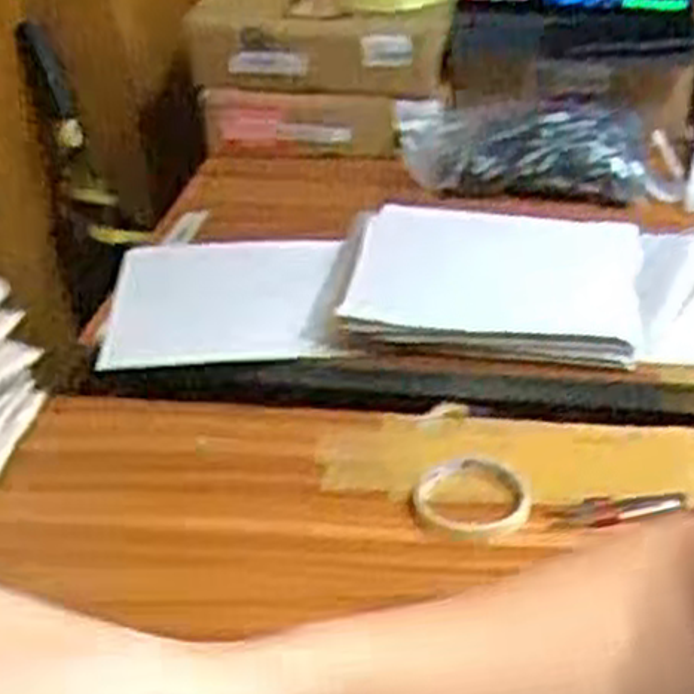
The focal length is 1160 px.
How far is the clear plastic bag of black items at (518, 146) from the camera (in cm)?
122.8
